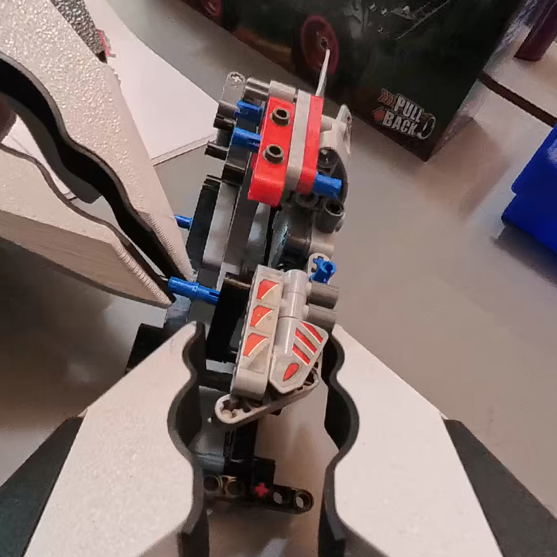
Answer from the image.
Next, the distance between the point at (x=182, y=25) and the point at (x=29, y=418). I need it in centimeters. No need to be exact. 31cm
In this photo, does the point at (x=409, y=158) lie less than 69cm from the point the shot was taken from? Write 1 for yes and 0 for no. 1
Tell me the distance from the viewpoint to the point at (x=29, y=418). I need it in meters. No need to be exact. 0.15m
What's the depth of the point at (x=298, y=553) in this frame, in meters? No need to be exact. 0.14m
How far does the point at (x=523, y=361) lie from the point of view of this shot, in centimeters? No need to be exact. 23cm
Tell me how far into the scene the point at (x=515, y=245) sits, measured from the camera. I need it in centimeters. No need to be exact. 29cm
